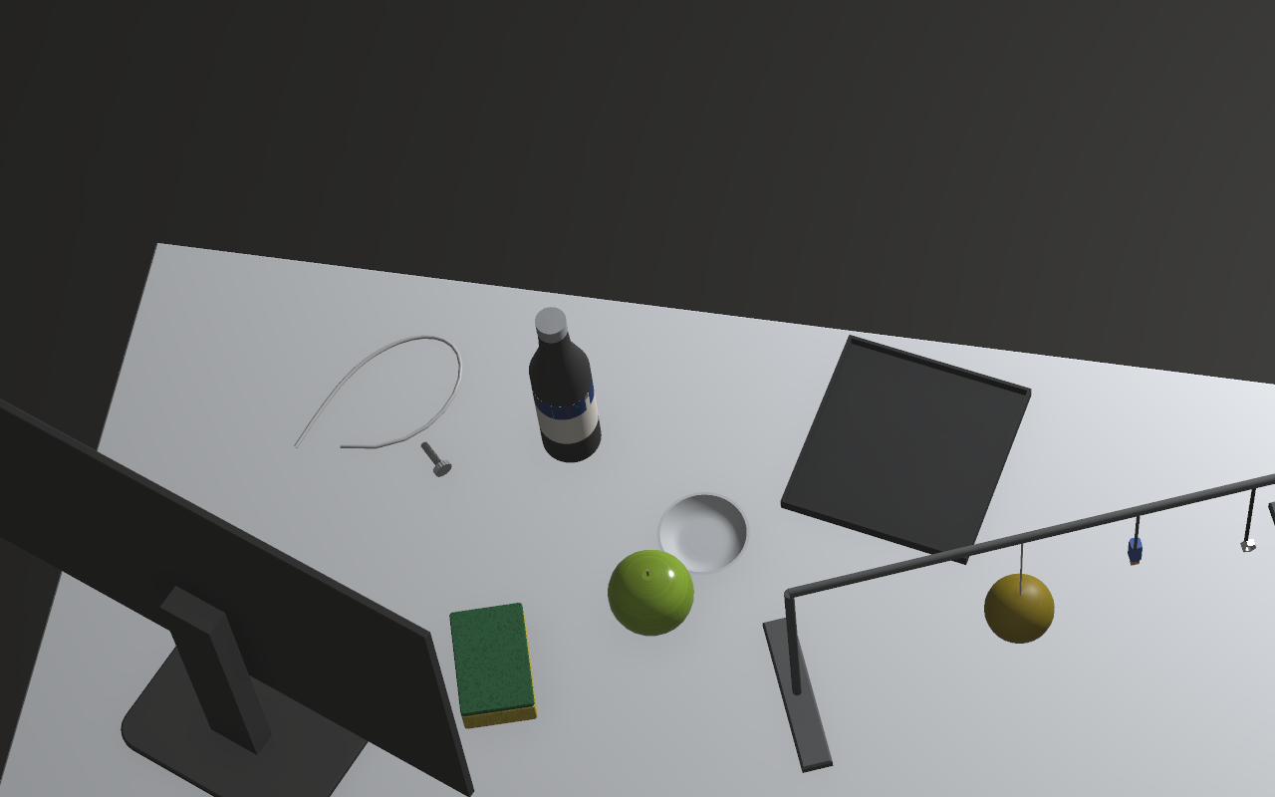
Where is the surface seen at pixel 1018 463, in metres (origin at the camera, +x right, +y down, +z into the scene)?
(0.378, 0.065, 3.708)

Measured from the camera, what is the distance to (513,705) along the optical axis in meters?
3.579

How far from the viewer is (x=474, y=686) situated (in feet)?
11.784

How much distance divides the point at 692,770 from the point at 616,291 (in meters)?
1.418

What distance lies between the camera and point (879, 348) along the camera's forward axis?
12.372ft

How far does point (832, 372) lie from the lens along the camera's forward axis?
377.4cm

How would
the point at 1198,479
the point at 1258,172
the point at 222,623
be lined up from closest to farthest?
the point at 222,623
the point at 1198,479
the point at 1258,172

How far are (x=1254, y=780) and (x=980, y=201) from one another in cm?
153.6

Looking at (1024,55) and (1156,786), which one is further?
(1024,55)

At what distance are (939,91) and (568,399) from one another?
151.6cm

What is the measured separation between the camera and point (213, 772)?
3596mm

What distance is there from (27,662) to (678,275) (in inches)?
38.55

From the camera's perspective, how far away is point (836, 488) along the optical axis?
12.157ft

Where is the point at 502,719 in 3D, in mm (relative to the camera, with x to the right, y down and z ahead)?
(-130, 309, 3600)

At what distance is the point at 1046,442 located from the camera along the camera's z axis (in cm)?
371.7

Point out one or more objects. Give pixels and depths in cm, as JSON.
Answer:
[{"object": "bolt", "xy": [439, 464], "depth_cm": 373.3}, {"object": "ball", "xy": [1019, 610], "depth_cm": 351.5}]

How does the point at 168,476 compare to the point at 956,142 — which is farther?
the point at 956,142

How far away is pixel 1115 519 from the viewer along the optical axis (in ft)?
11.211
